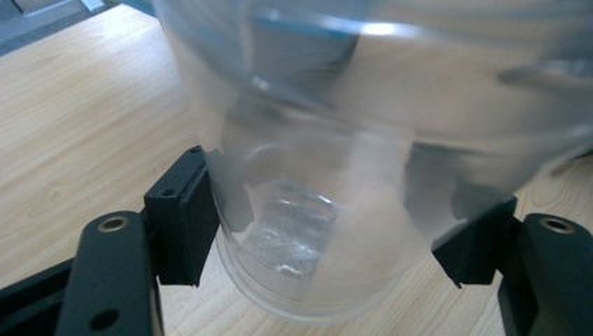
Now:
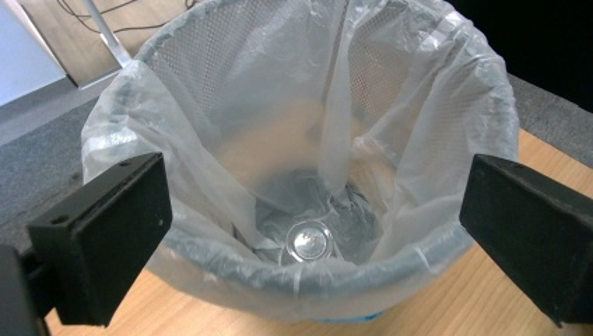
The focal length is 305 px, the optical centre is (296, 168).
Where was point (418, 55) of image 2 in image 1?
out of view
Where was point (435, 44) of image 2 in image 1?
out of view
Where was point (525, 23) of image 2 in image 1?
out of view
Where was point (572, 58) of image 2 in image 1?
out of view
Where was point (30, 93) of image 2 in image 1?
out of view
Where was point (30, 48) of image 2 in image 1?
out of view
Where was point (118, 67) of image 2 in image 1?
out of view
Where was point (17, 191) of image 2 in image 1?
out of view
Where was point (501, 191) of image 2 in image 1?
on the gripper
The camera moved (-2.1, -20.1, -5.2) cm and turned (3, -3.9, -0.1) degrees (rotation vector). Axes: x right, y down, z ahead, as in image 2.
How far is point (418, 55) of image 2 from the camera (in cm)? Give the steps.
In image 1: out of view, so can't triangulate
Depth ≈ 22.1 cm
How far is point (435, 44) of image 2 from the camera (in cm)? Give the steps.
In image 1: out of view, so can't triangulate
Depth ≈ 20.9 cm
